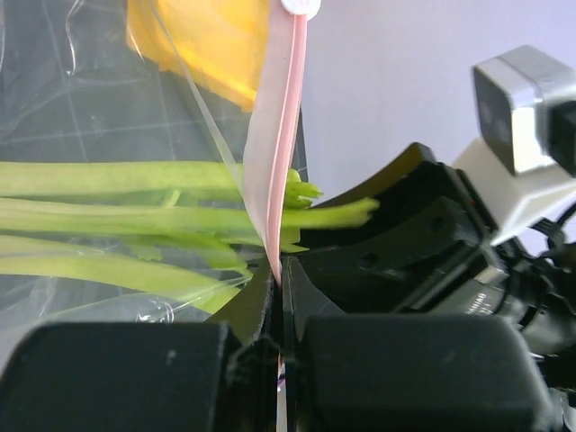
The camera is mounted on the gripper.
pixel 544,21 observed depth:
521 mm.
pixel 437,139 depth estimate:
631 mm.
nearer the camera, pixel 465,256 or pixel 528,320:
Pixel 465,256.
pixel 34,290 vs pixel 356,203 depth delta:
82 mm.
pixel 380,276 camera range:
161 mm.
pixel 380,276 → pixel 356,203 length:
45 mm.
